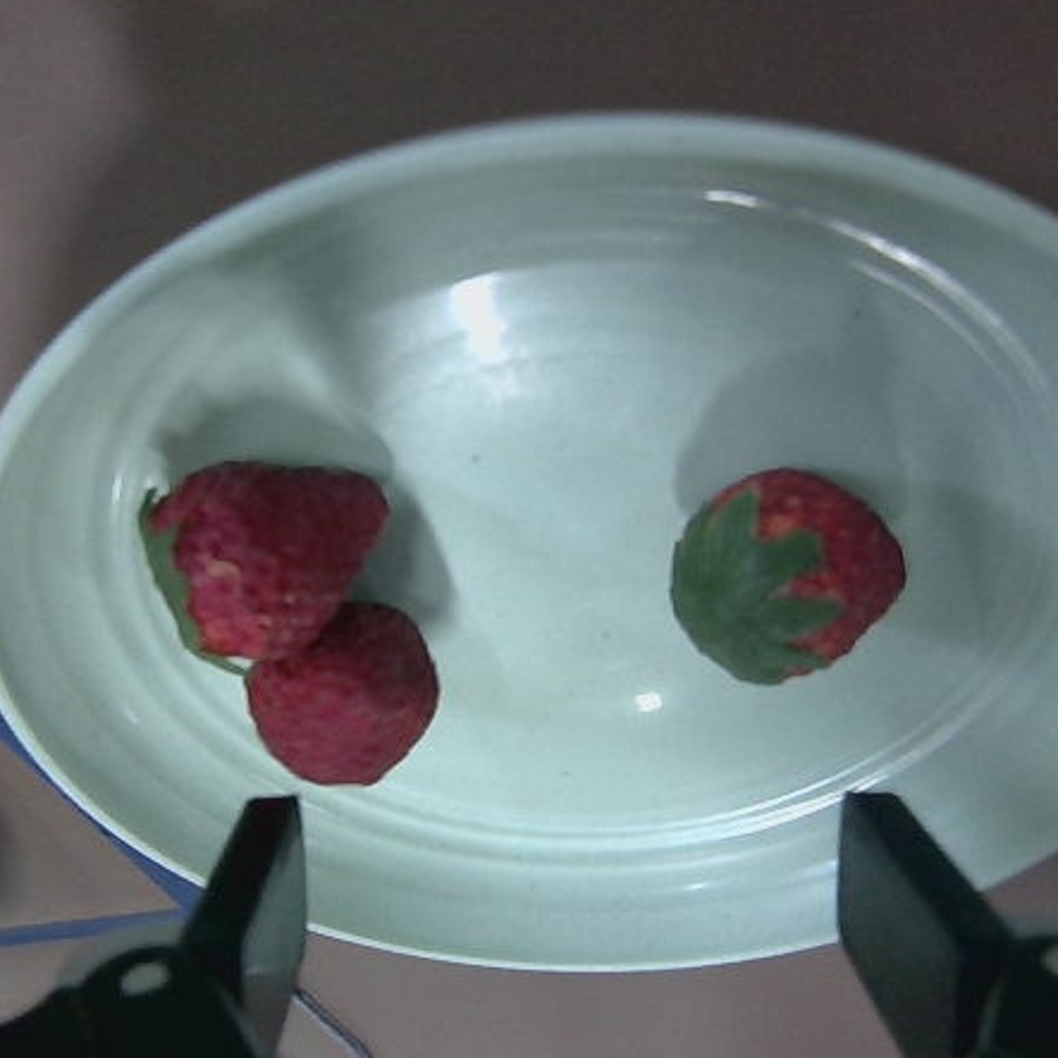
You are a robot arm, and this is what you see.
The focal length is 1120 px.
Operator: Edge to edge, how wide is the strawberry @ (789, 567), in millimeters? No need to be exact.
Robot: 31 mm.
